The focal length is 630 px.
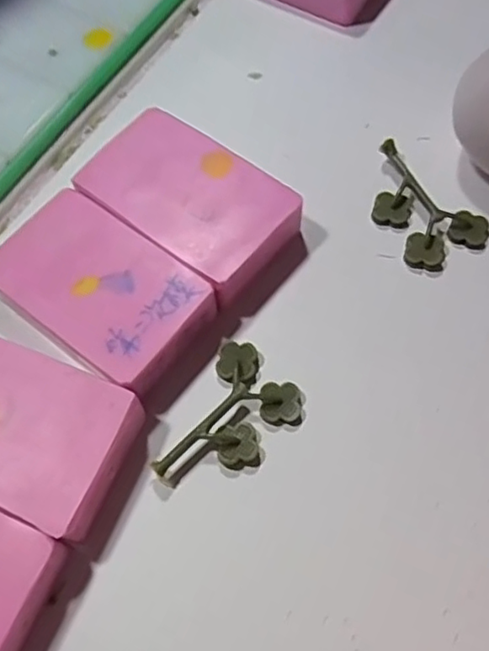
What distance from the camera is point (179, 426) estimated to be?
0.655 ft

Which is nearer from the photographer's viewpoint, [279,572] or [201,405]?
[279,572]

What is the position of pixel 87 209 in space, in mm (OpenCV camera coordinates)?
(-53, -40, 215)

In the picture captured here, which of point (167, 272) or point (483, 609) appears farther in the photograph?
point (167, 272)

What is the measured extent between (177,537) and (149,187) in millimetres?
116

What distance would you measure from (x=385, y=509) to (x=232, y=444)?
0.049 metres

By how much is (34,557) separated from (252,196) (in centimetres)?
13.1

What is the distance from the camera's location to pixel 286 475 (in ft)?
0.629

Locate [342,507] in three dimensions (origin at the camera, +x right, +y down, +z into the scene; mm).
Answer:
(29, 55, 188)

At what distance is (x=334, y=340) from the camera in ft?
0.698

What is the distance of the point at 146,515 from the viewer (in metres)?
0.187

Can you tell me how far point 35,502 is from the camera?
0.173 metres

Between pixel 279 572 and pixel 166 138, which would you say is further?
pixel 166 138

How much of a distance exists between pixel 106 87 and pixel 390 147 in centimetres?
11.9

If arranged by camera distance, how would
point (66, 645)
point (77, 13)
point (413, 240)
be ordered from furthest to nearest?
point (77, 13), point (413, 240), point (66, 645)

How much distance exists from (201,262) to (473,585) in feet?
0.411

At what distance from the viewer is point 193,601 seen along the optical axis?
17.8 centimetres

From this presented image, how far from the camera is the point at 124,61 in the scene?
0.269 metres

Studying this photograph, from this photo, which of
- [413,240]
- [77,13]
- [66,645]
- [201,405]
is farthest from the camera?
[77,13]

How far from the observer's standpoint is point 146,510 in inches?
7.41

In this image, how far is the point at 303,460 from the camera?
19.4 cm

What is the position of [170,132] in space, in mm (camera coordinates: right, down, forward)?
(-27, -70, 230)

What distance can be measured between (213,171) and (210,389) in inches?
2.99
